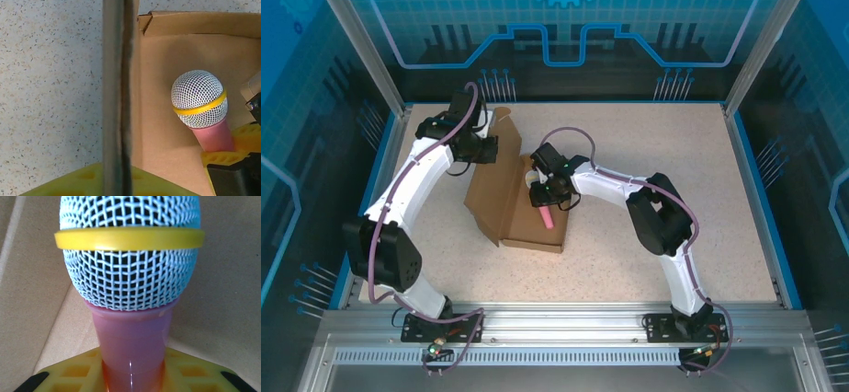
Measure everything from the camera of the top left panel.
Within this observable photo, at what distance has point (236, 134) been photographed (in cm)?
26.1

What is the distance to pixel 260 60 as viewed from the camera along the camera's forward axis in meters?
0.306

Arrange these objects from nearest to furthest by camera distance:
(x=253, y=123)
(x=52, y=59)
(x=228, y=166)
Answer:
(x=228, y=166) → (x=253, y=123) → (x=52, y=59)

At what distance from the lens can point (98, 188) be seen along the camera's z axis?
0.232 ft

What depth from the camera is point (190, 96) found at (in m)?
0.231

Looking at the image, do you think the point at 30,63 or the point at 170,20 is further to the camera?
the point at 30,63

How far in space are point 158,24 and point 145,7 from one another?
54mm

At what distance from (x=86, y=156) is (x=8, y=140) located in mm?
90

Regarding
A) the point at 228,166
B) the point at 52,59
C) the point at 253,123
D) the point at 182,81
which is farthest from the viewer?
the point at 52,59

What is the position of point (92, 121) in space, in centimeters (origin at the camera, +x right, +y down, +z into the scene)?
(-4.4, 2.7, 28.8)

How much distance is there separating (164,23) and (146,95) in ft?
0.269

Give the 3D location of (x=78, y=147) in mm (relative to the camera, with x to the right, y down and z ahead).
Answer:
(-60, 57, 285)

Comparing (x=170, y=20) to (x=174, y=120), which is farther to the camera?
(x=174, y=120)

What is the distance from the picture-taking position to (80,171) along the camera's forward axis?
0.082 meters

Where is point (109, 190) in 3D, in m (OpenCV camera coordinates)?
(-0.006, 0.023, 0.064)

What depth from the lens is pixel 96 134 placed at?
0.947 ft

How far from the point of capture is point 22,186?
27.4 centimetres

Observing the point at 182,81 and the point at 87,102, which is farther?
the point at 87,102

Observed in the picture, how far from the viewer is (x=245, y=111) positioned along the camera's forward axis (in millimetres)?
306

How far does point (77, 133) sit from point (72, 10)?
0.145 metres

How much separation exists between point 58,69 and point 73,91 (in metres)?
0.032

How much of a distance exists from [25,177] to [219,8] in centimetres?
30.8

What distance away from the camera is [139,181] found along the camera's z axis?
0.076m
